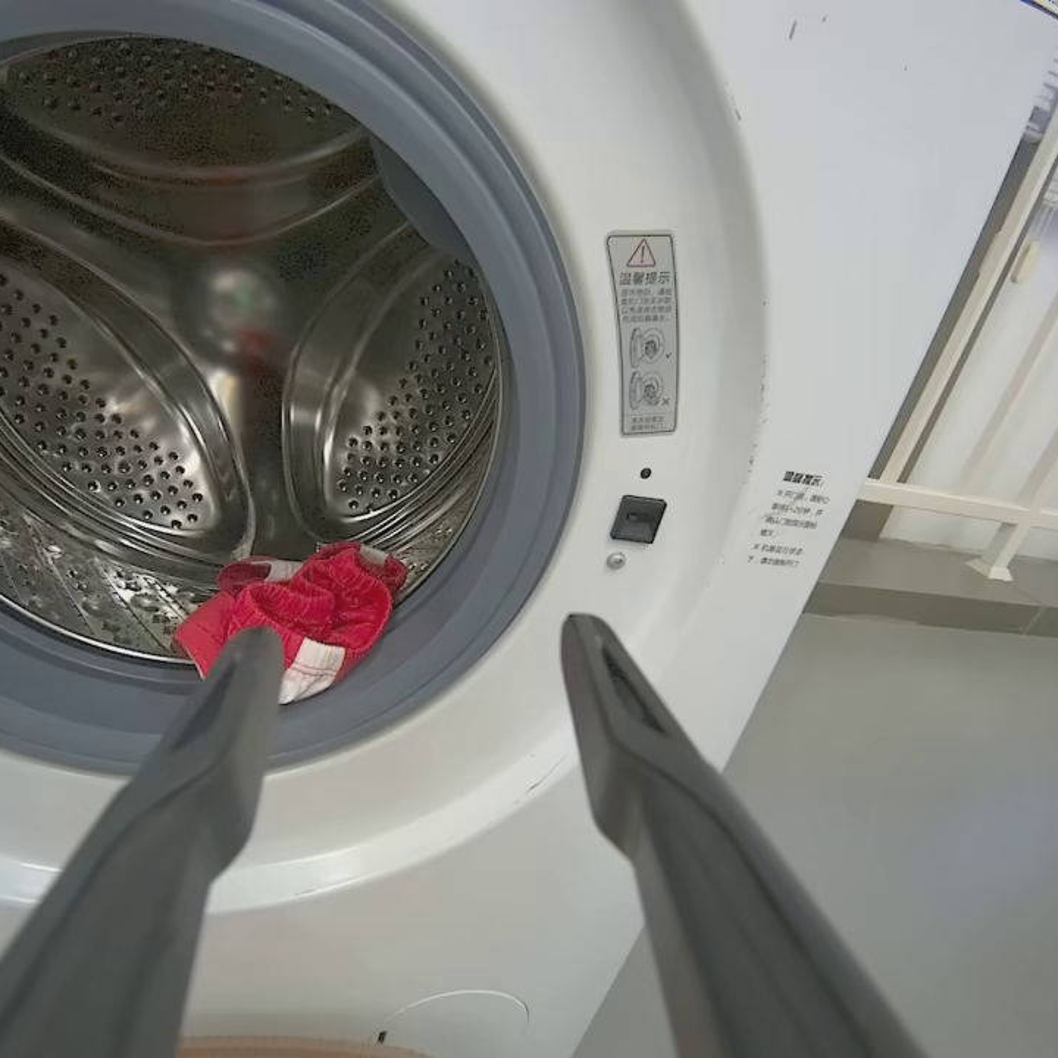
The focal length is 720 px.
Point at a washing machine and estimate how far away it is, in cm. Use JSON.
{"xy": [60, 299], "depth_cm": 50.3}
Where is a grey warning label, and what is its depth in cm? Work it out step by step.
Position in the image: (641, 252)
Edges: (640, 233), (656, 432)
Size in the image = sqrt((656 - 640)**2 + (432 - 233)**2) = 200 px
Physical size ~ 7.7 cm
Depth = focal length * physical size / size in the image = 720 * 7.7 / 200 = 27.7 cm
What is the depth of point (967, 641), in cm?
123.8
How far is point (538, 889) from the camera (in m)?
0.379
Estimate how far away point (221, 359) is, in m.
0.544
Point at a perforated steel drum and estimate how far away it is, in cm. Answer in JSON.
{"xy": [171, 350], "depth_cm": 54.1}
